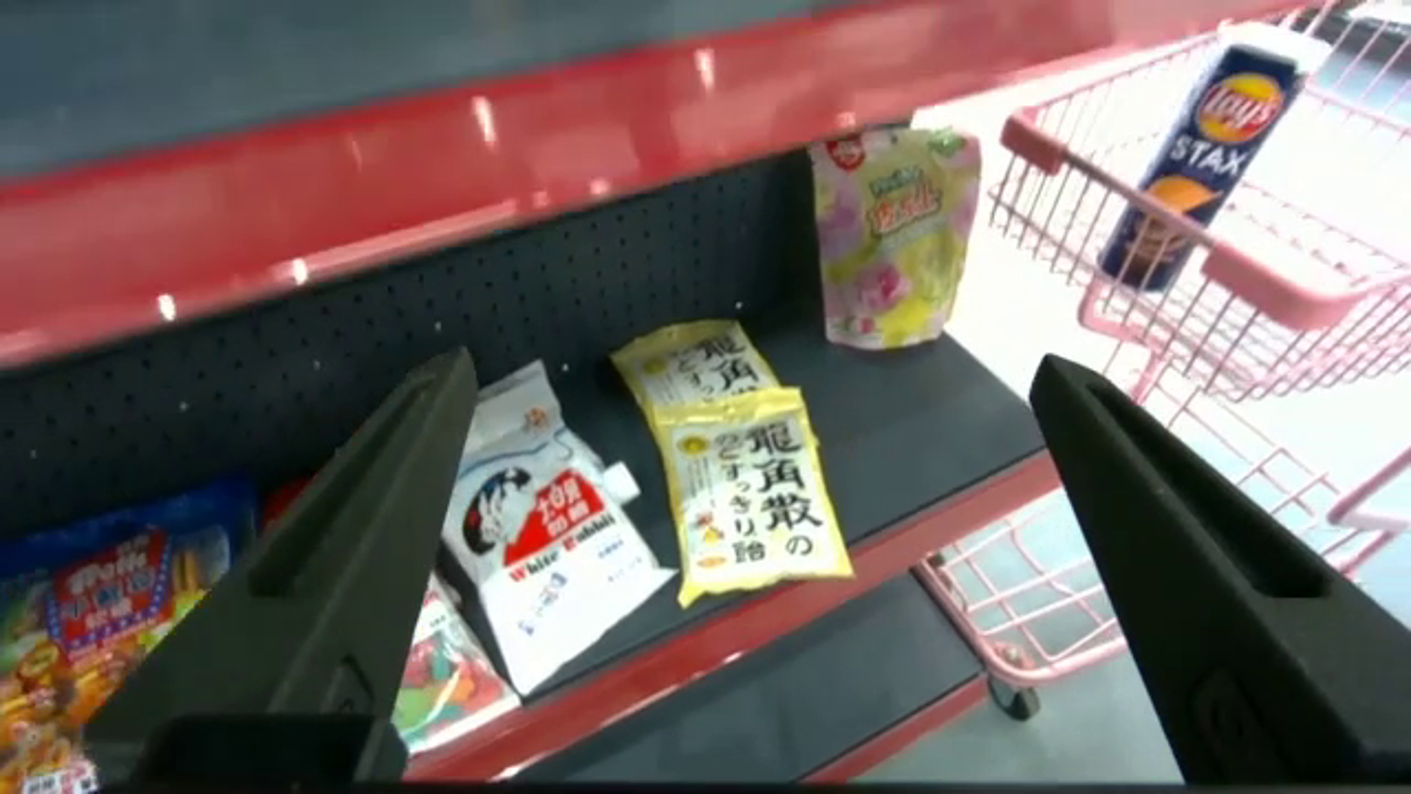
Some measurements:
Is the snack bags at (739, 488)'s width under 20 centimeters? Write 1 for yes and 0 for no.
1

